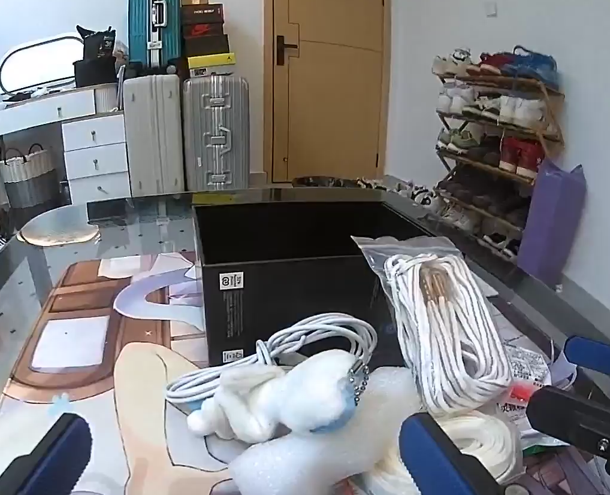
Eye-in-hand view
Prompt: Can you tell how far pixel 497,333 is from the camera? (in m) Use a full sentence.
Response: The distance between the lens and pixel 497,333 is 0.19 m.

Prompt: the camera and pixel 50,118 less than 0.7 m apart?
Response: No

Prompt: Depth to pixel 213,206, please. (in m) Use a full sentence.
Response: Pixel 213,206 appears at a camera distance of 0.29 m.

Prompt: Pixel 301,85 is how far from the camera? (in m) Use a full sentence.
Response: Seen from the camera, pixel 301,85 lies at a depth of 2.38 m.

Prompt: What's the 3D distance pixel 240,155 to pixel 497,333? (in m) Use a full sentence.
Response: The estimated distance from pixel 497,333 to pixel 240,155 is 1.88 m.

